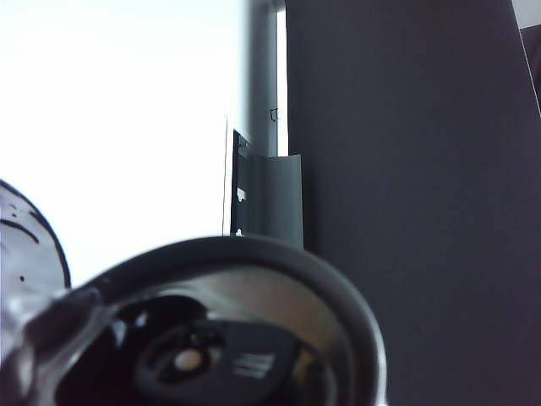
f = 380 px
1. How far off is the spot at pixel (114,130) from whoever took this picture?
Approximately 11.0 inches.
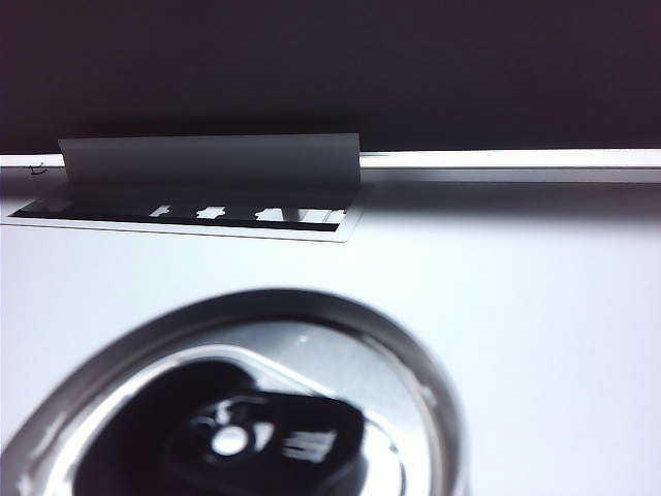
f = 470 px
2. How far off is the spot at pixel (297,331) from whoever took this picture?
Approximately 11.4 inches.
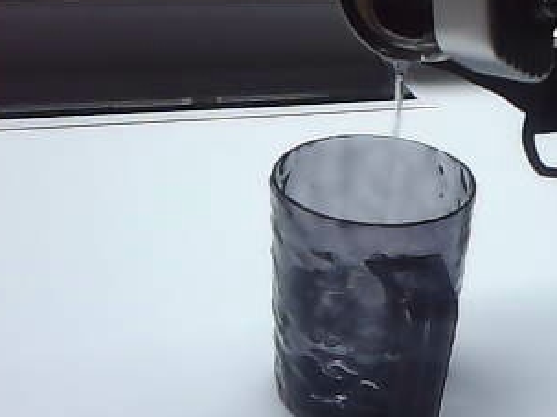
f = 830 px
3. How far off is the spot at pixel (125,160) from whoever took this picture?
Approximately 21.2 inches.
